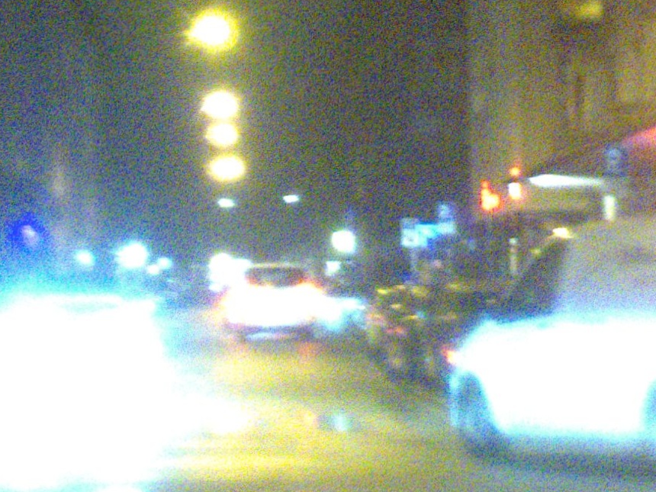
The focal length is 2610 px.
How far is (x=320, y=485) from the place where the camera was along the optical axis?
16744mm

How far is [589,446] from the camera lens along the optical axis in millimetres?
19287

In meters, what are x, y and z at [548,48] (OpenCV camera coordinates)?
(6.10, -5.42, 72.04)

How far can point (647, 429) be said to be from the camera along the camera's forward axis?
1820 centimetres

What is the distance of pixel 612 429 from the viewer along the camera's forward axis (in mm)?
18790

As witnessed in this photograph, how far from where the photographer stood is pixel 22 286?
29150mm

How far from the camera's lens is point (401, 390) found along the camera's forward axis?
113ft

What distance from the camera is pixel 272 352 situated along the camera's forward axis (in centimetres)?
6674

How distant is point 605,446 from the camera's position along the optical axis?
18986 mm

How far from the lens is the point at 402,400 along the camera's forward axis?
34347mm
